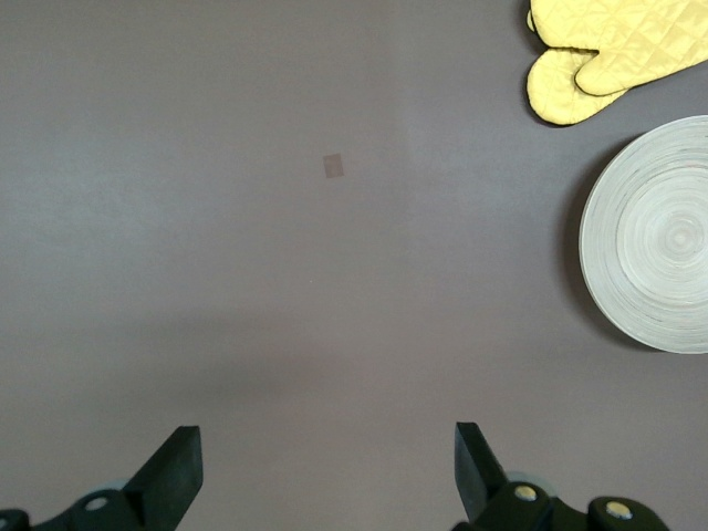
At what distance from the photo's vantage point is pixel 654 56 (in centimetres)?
53.5

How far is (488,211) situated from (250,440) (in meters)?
0.454

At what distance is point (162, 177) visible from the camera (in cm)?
56.9

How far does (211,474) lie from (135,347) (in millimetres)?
207

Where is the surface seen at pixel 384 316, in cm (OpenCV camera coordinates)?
(3.6, 6.3, 58.1)

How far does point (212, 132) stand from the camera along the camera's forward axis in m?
0.564

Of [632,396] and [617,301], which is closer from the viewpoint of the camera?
[617,301]

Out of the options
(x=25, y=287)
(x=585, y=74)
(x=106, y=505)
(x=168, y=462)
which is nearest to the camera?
(x=106, y=505)

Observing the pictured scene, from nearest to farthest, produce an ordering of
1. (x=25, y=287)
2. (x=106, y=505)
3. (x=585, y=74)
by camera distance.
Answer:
1. (x=106, y=505)
2. (x=585, y=74)
3. (x=25, y=287)

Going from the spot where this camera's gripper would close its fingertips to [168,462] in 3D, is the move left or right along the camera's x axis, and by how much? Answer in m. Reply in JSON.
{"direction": "left", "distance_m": 0.045}

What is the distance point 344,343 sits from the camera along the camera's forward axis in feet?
1.914

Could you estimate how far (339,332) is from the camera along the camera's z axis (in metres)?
0.582

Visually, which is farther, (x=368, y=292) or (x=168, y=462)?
(x=368, y=292)

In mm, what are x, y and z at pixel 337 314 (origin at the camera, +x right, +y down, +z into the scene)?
(-26, 60, 580)

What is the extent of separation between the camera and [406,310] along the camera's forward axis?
0.580 meters

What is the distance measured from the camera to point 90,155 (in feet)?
1.861

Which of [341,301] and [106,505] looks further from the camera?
[341,301]

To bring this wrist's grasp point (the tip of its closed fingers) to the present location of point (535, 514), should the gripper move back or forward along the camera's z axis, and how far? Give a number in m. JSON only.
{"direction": "back", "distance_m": 0.069}

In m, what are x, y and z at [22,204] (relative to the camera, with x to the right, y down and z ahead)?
(-0.451, -0.089, 0.573)

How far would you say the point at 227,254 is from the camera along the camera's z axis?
1.888 ft

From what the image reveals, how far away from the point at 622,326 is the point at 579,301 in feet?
0.196

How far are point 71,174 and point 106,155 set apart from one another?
55 mm

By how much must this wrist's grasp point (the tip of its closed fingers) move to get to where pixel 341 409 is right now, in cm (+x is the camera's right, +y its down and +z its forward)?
(-1.2, 13.1, 42.8)

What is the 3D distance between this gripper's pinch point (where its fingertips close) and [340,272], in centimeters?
41.5

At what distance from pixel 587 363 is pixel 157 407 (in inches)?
23.62

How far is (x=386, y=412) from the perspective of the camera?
0.592 m

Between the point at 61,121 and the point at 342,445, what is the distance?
0.579 meters
